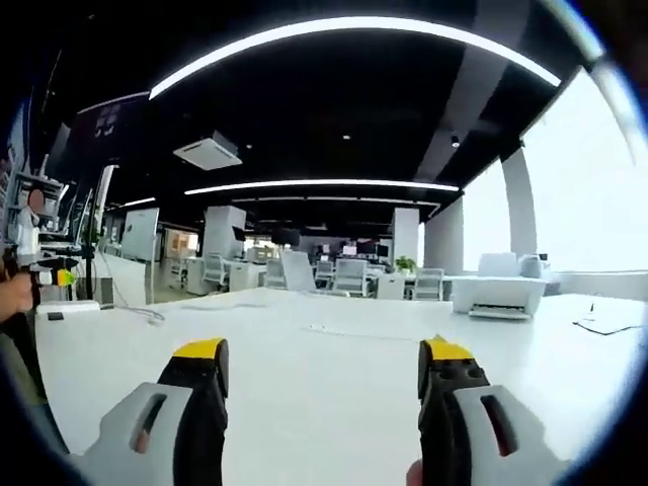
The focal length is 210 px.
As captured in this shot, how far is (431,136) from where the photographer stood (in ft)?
7.93

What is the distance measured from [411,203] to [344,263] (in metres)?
3.05

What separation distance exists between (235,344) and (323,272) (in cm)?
505.4

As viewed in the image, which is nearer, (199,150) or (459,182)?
(199,150)

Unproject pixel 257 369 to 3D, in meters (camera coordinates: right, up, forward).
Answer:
(-0.104, -0.195, 0.287)

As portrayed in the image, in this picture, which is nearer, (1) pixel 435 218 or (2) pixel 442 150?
(2) pixel 442 150

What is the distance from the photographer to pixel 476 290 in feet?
2.23

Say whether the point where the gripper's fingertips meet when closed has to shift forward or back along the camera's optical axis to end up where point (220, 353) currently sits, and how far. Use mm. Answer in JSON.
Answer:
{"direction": "back", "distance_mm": 40}

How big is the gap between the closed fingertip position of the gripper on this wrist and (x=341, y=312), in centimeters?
64.6

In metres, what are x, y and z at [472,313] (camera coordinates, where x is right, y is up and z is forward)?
(0.557, -0.251, 0.628)

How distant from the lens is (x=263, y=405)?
196 millimetres

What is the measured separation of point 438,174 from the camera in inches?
138.33

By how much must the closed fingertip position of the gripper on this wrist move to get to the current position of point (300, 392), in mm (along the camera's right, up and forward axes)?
(-42, -141, 109)

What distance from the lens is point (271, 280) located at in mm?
3579

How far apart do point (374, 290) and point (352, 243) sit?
7.464 feet

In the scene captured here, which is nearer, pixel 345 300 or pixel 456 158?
pixel 345 300

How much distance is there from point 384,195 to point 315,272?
2.58 meters

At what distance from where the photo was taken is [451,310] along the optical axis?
766 mm

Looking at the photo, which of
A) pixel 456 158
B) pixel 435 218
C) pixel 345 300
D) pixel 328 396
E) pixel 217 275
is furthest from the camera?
pixel 435 218

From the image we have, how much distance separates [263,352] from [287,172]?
4.03 metres

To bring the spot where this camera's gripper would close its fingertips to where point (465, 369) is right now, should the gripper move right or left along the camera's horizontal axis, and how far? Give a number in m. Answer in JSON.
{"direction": "right", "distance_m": 0.050}

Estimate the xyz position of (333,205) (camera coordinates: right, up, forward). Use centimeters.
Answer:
(27.1, 108.5, 554.0)

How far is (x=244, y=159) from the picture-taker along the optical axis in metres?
3.40

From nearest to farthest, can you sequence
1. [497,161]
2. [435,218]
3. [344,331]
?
[344,331] < [497,161] < [435,218]

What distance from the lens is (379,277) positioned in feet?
9.87

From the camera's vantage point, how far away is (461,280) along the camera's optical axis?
749 mm

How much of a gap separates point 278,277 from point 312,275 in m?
1.93
